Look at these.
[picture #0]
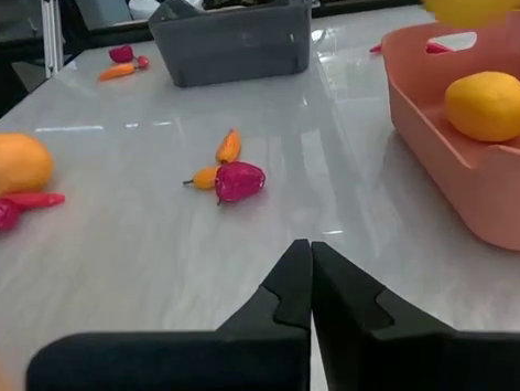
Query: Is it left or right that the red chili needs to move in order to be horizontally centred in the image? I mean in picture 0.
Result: Right
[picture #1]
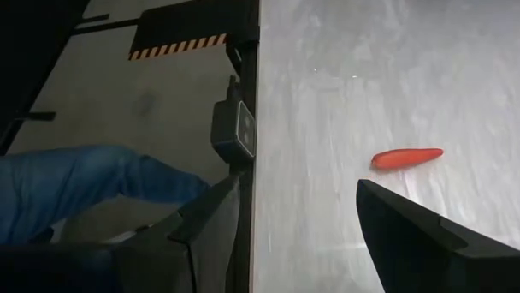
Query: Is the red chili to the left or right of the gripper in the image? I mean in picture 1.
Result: Right
